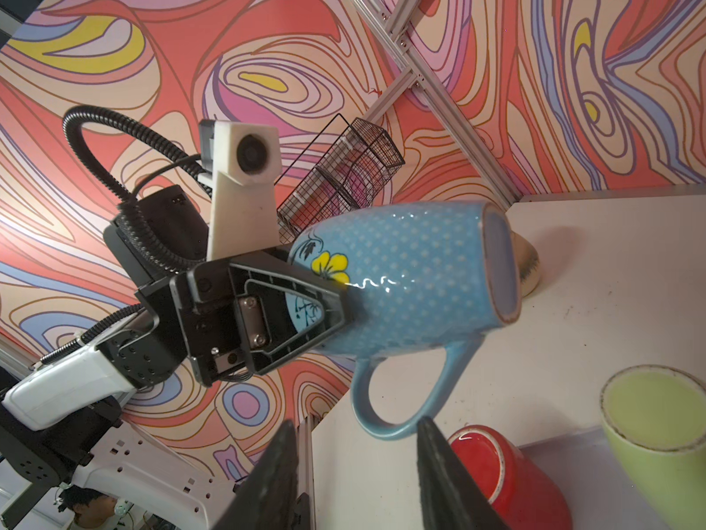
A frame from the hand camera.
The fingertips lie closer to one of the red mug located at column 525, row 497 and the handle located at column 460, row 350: the handle.
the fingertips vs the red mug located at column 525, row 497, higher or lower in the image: Higher.
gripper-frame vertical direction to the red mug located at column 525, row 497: Down.
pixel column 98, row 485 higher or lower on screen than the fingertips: Lower.
